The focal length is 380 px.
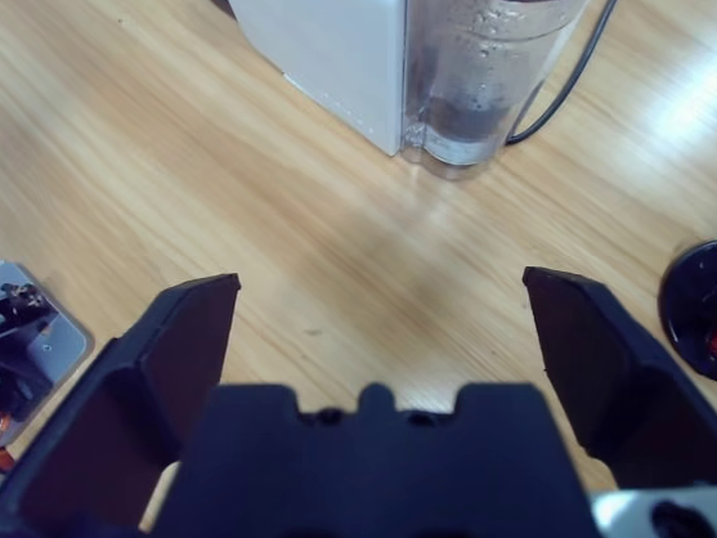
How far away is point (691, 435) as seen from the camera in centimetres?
6.0

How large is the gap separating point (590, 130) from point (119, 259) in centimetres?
40.7

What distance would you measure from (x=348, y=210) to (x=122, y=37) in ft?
0.91

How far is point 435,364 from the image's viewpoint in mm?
286

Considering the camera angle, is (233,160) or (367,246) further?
(233,160)

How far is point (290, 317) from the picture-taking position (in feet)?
1.00

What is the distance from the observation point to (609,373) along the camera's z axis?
0.08 m

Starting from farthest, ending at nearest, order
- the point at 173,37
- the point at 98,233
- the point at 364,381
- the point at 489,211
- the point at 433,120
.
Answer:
1. the point at 173,37
2. the point at 98,233
3. the point at 489,211
4. the point at 364,381
5. the point at 433,120

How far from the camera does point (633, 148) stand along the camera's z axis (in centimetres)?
31.2

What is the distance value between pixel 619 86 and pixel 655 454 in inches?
14.22

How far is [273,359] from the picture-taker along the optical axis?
0.30 metres

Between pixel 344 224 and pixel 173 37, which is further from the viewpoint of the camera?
pixel 173 37

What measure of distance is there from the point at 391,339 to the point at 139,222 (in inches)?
9.18

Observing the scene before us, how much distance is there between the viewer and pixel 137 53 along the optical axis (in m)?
0.37

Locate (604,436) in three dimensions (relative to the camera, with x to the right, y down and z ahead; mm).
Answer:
(54, 37, 79)

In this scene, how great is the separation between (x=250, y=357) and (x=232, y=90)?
9.25 inches

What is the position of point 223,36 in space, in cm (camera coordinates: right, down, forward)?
(-12.3, -21.2, 36.8)

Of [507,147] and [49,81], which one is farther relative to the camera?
[49,81]

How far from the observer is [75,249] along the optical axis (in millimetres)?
332

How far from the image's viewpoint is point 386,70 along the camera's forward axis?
23.3 centimetres

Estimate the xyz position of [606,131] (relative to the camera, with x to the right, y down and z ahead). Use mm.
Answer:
(207, -114, 317)

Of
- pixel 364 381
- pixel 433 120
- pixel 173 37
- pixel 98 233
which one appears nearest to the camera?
pixel 433 120

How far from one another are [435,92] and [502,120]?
0.05 m
